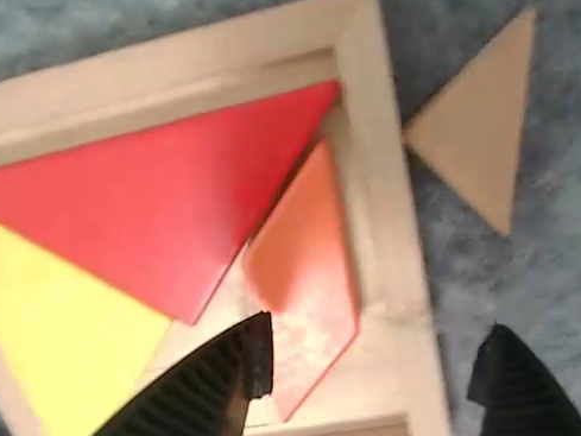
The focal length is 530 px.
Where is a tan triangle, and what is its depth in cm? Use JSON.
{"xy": [475, 132], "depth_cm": 11.7}
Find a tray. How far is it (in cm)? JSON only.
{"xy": [164, 62], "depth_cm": 11.3}
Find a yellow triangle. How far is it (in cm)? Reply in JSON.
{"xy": [56, 342], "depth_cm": 14.5}
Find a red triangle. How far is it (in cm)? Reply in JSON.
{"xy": [151, 218], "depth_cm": 12.7}
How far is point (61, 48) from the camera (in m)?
0.122
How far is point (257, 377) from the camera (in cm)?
11.3
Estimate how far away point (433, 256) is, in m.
0.135
